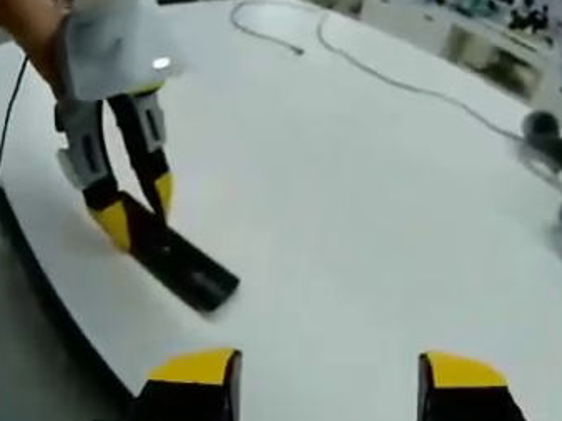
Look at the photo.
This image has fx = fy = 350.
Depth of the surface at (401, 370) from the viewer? 24.4 cm.
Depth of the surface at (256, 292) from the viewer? 27.9 cm.
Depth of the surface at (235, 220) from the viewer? 33.1 cm.
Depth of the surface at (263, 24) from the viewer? 83.8 cm.
